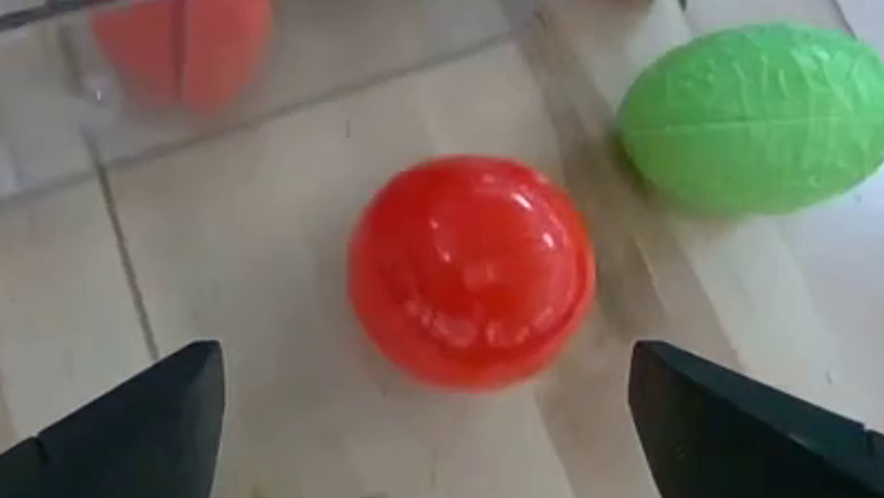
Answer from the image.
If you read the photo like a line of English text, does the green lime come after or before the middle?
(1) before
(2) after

(2) after

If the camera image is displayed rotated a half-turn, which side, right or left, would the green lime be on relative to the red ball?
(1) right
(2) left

(2) left

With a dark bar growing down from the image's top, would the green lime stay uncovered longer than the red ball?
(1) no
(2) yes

(1) no

